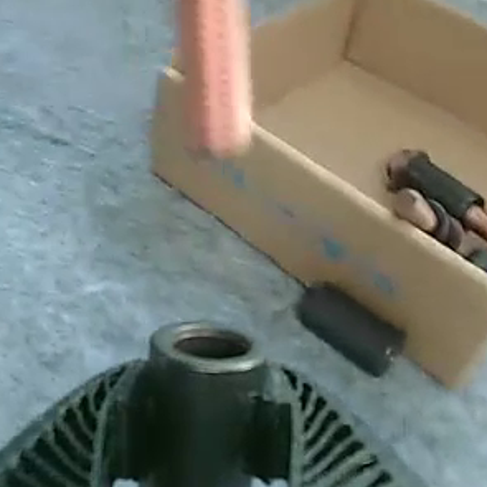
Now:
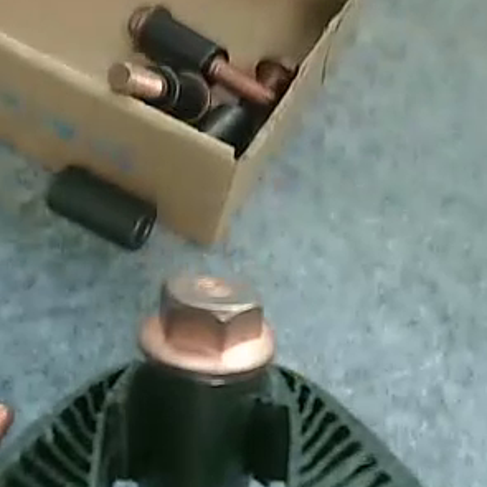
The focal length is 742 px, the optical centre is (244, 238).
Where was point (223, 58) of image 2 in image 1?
[480, 207]
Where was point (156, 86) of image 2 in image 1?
[430, 219]
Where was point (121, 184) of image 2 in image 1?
[373, 308]
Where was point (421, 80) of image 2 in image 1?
out of view
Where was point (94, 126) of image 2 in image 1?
[364, 247]
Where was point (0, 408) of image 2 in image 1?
out of view
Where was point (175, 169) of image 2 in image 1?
[439, 301]
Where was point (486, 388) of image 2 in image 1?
out of view
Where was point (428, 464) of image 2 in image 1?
out of view
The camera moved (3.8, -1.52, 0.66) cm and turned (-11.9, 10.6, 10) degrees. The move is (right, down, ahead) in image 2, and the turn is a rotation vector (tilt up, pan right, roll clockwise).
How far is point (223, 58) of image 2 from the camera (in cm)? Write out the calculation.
In image 1: (480, 207)
Lens distortion: small
With the camera's turn undone = (480, 207) rotated by (11.9, -10.6, -10) degrees = (319, 25)
Shift in x = 319 − 223 = 96 px
Pixels from centre = 319 − 244 = 75 px
Depth = (focal length × move right − pixels from centre × move ahead) / shift = (742 × 3.8 − 75 × 0.66) / 96 = (2819.6 − 49.5) / 96 = 2770.1 / 96 = 28.9 cm
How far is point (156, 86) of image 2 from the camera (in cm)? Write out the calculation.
In image 1: (430, 219)
Lens distortion: small
With the camera's turn undone = (430, 219) rotated by (11.9, -10.6, -10) degrees = (273, 44)
Shift in x = 273 − 156 = 117 px
Pixels from centre = 273 − 244 = 29 px
Depth = (focal length × move right − pixels from centre × move ahead) / shift = (742 × 3.8 − 29 × 0.66) / 117 = (2819.6 − 19.14) / 117 = 2800.46 / 117 = 23.9 cm
